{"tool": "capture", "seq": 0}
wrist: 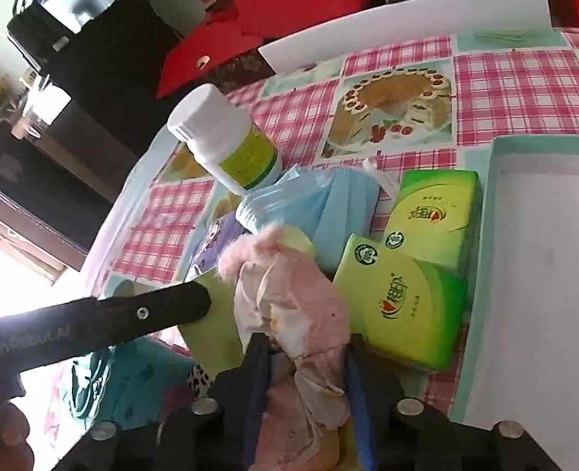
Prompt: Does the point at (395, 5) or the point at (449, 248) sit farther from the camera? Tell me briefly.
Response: Farther: the point at (395, 5)

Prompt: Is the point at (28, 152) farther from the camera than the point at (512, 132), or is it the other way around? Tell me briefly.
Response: It's the point at (28, 152).

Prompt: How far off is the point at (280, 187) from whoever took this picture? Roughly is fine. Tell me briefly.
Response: Around 21 cm.

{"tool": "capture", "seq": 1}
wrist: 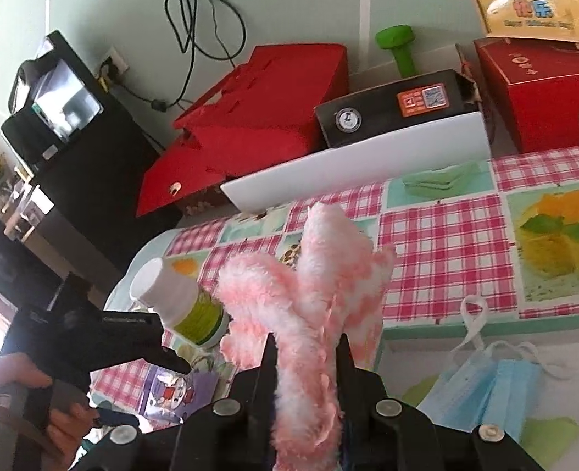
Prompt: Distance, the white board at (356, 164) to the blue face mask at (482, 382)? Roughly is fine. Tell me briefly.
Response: Close to 32 cm.

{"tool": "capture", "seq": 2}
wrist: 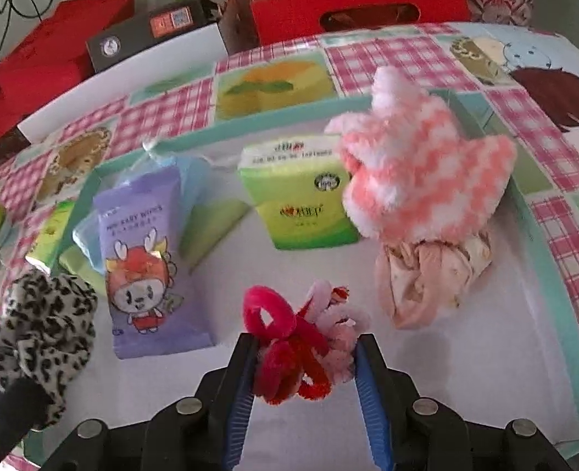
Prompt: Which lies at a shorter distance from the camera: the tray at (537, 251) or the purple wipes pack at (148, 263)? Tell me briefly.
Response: The tray is in front.

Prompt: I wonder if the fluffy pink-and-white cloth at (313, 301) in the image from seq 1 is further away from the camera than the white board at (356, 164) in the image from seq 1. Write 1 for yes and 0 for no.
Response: 0

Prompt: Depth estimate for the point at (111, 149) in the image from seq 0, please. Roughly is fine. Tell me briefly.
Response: The point at (111, 149) in the image from seq 0 sits about 88 cm away.

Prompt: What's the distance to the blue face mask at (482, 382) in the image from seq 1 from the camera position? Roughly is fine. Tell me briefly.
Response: Approximately 15 cm.

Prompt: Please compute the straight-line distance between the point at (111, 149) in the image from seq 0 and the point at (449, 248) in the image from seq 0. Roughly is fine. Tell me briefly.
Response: It comes to 98 cm.

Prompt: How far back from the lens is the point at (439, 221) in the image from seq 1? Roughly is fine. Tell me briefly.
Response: The camera is 29 cm from the point at (439, 221) in the image from seq 1.

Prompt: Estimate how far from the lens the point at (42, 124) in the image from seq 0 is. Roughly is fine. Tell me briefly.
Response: I'd estimate 74 cm.

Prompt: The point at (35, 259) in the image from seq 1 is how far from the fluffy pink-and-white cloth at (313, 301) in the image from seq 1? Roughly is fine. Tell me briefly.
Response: Straight line: 82 cm.

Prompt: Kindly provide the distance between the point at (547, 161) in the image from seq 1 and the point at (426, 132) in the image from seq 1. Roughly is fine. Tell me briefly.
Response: Estimated: 15 cm.

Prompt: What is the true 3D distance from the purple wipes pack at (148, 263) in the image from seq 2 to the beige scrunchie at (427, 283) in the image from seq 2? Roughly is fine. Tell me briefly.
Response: Somewhere around 14 cm.

